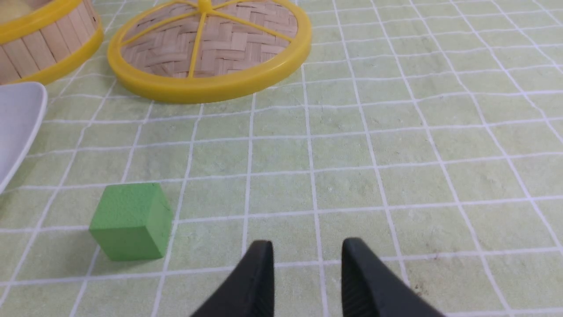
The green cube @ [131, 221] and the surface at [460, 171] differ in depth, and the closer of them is the green cube @ [131, 221].
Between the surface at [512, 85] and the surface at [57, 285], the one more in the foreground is the surface at [57, 285].
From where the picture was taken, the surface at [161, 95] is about 38.0 centimeters away.
